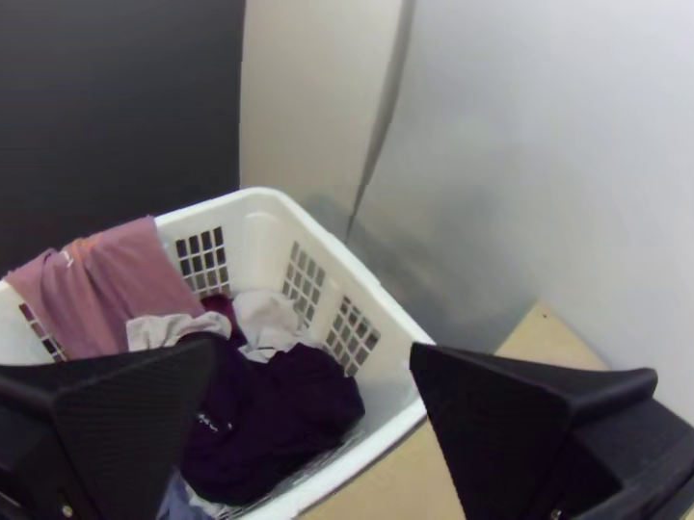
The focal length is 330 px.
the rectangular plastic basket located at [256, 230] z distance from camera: 0.524m.
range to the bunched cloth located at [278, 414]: 0.387m.
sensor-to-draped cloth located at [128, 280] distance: 0.396m.
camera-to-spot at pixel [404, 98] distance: 0.529m.
